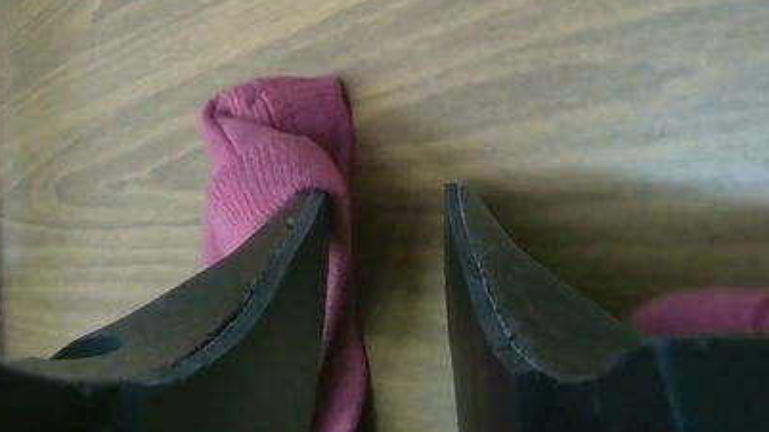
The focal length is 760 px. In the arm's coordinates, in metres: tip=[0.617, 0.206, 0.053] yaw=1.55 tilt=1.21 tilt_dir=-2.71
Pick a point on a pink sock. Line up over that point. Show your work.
Pink sock: at (276, 130)
Where the gripper would land: (441, 203)
Offset right in the image: about -0.030 m
Offset up in the image: about 0.016 m
Image right, in the arm's axes = (cos(yaw), sin(yaw)) = (cos(1.55), sin(1.55)) = (0.021, 1.000)
Image up, in the arm's axes = (-sin(yaw), cos(yaw)) = (-1.000, 0.021)
Move = offset right * image right + offset up * image up = -0.030 * (0.021, 1.000) + 0.016 * (-1.000, 0.021) = (-0.017, -0.030) m
New position = tip + move = (0.617, 0.206) + (-0.017, -0.030) = (0.600, 0.176) m
Distance to move = sqrt((-0.017)^2 + (-0.030)^2) = 0.034 m
Lined up already (within 0.02 m)? 0.034 >= 0.02, so no
